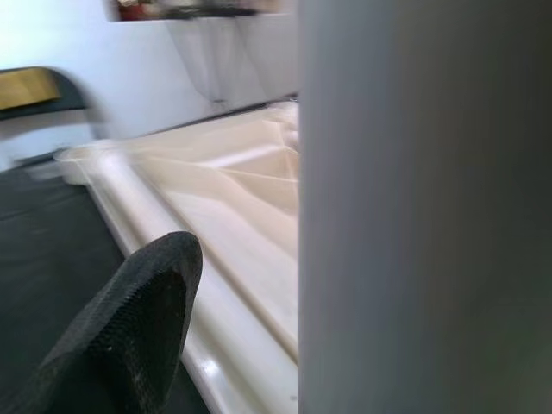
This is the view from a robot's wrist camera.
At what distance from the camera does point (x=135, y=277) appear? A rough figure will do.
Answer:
Approximately 72 millimeters.
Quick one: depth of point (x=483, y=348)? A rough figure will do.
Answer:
I'd estimate 53 millimeters.
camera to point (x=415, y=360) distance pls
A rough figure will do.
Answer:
It's roughly 60 millimeters from the lens.
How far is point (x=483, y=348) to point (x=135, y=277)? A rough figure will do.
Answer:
I get 64 millimeters.
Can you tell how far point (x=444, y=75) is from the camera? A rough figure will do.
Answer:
Roughly 67 millimeters from the viewpoint.
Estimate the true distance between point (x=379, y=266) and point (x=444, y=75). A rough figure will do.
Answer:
roughly 39 millimeters
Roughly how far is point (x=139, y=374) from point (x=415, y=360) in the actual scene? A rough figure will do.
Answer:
Just about 50 millimeters.
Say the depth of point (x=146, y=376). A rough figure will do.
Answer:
Around 67 millimeters.
